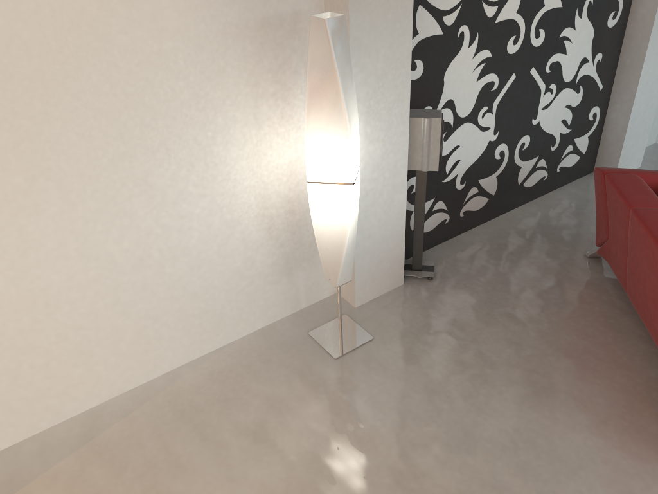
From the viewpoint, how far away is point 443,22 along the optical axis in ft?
10.7

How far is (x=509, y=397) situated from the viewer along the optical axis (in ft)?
9.53

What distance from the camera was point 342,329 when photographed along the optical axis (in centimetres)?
339

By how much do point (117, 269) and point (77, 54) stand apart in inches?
38.9

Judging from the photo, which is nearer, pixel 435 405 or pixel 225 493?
pixel 225 493

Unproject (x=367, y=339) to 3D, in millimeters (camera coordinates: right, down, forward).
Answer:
(222, 535, 3307)

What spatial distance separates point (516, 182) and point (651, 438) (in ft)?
7.27

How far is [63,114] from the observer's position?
2288 millimetres

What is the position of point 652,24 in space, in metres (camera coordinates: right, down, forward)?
(2.39, -1.64, 4.20)

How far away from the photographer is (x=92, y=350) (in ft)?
9.27

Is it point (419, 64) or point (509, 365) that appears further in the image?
point (419, 64)

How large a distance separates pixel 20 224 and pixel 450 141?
2552 millimetres

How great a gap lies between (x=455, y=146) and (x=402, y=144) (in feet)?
2.41

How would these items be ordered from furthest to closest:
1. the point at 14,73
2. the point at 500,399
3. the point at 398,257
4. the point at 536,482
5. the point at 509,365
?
the point at 398,257, the point at 509,365, the point at 500,399, the point at 536,482, the point at 14,73

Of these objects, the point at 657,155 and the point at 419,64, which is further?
the point at 657,155

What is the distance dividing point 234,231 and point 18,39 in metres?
1.32

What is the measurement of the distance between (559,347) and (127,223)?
2389 mm

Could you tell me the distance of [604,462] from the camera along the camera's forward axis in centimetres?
256

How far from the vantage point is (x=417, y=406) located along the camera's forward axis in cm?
288

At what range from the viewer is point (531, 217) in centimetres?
441

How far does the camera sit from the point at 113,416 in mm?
2910

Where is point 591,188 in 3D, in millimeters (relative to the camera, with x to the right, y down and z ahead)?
(2192, -486, 4759)

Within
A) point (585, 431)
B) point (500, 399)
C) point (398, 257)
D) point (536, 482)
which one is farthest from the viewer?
point (398, 257)
